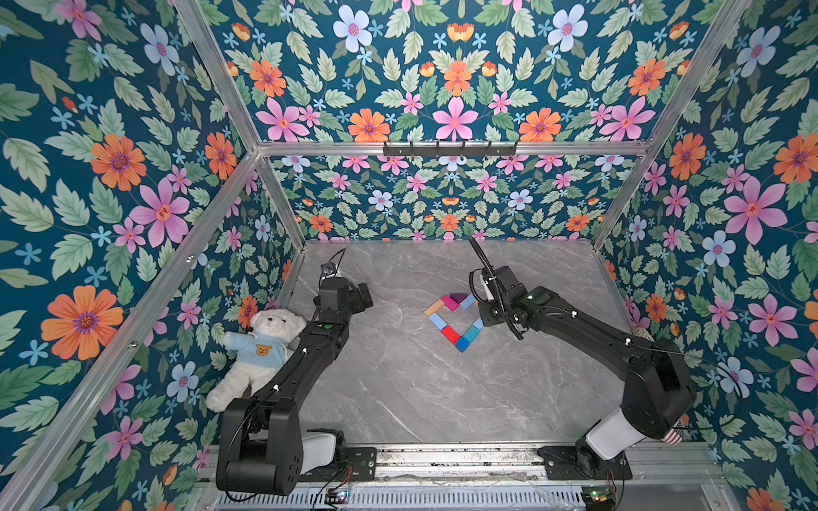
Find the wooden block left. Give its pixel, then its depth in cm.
(439, 304), 102.9 cm
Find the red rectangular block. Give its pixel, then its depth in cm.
(449, 333), 98.5 cm
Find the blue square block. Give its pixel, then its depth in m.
(462, 343), 0.948 m
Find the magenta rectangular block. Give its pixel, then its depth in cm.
(448, 302), 103.8 cm
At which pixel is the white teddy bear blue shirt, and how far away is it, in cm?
(258, 351), 84.9 cm
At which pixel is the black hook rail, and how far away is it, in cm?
(390, 147), 93.2 cm
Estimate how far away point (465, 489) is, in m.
0.721
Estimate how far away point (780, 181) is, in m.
0.616
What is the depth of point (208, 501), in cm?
71.3
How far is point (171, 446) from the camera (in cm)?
67.7
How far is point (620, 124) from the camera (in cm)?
91.2
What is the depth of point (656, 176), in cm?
95.1
